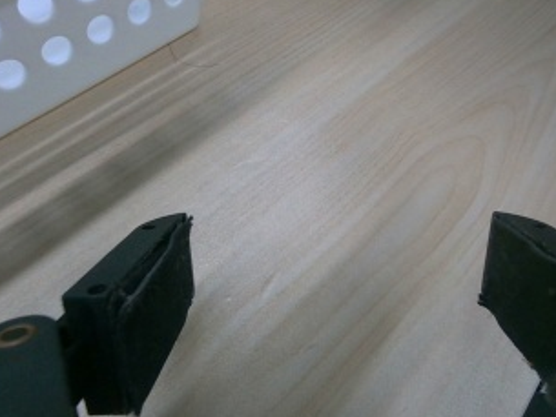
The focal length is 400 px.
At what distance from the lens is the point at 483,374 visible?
116 mm

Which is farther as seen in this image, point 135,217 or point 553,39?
point 553,39

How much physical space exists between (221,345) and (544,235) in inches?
3.37

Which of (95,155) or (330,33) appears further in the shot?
(330,33)

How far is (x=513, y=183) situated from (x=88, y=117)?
0.16m

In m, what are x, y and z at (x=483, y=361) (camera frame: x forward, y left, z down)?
(0.118, -0.064, 0.048)

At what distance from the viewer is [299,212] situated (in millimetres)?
134

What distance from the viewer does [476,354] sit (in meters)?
0.12

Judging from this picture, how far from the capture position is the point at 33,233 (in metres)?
0.12

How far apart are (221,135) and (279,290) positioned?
0.06m

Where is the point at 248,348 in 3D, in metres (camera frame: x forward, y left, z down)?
(0.113, 0.008, 0.040)

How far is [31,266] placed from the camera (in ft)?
0.38

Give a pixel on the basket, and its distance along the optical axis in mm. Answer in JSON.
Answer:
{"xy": [31, 61], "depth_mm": 120}

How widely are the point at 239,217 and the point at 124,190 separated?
0.04m

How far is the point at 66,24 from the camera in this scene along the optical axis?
119 millimetres

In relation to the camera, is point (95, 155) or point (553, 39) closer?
point (95, 155)

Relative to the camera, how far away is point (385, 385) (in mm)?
112

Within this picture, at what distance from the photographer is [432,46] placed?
0.593ft
